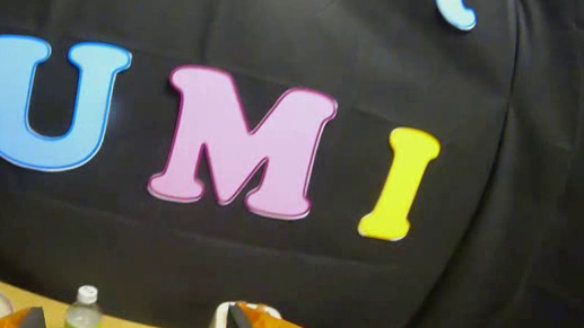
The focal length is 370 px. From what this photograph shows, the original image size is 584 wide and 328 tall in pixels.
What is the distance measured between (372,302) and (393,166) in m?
0.42

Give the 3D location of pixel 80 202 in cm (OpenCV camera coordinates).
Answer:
(-42.2, 9.3, 65.9)

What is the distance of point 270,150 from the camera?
0.75 meters

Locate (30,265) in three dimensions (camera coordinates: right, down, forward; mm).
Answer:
(-568, 277, 651)

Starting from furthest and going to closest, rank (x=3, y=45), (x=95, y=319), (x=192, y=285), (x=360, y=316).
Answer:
(x=360, y=316)
(x=192, y=285)
(x=3, y=45)
(x=95, y=319)

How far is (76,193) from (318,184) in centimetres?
51.3

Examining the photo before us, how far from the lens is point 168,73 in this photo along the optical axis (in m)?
0.66

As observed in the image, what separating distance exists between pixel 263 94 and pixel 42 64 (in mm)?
452

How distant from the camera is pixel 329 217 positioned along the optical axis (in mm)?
830

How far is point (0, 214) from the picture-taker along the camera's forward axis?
2.002 ft

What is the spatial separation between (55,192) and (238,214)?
0.39 m

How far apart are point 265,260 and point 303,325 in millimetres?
273

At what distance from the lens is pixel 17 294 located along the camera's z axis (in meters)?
0.57

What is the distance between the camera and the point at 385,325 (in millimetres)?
997

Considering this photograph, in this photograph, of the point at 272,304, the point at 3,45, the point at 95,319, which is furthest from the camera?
the point at 272,304

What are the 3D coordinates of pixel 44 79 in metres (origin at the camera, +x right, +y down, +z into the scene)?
(-0.470, -0.199, 0.588)

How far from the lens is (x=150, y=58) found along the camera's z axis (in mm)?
646

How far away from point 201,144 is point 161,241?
0.825ft

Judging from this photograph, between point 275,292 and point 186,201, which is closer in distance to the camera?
point 186,201

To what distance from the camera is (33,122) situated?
598mm

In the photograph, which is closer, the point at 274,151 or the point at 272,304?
the point at 274,151

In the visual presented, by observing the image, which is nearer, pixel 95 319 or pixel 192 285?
pixel 95 319

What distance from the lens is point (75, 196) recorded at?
2.143 ft
